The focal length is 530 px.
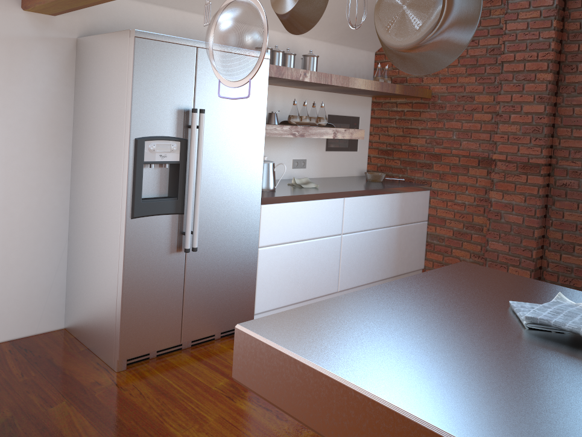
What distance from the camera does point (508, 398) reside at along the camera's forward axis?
99cm

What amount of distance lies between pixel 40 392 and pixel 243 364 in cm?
186

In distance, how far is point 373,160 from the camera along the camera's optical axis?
16.9 ft

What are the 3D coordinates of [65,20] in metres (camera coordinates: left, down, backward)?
(1.33, -1.15, -2.99)

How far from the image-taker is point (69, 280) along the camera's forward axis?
10.8 feet

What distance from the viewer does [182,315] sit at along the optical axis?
310 cm

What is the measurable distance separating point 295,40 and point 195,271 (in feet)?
7.22

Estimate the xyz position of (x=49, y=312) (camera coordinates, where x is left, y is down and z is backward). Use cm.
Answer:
(145, 56, -330)

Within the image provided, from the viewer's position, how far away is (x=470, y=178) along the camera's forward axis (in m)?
4.44

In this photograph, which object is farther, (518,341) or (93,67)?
(93,67)

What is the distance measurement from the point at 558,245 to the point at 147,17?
11.0 ft

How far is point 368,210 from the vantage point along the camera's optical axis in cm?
415

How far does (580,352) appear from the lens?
47.5 inches

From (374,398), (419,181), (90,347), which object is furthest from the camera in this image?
(419,181)

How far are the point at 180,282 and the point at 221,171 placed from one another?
2.17 feet

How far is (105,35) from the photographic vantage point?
2784 mm

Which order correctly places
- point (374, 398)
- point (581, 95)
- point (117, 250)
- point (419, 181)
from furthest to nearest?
point (419, 181) → point (581, 95) → point (117, 250) → point (374, 398)

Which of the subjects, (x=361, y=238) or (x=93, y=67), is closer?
(x=93, y=67)

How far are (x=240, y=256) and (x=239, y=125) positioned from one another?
2.62 ft

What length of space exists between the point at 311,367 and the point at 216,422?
1611 mm

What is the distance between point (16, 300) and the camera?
10.3 ft

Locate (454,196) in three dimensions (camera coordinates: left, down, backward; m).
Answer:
(-1.40, -0.19, -4.57)
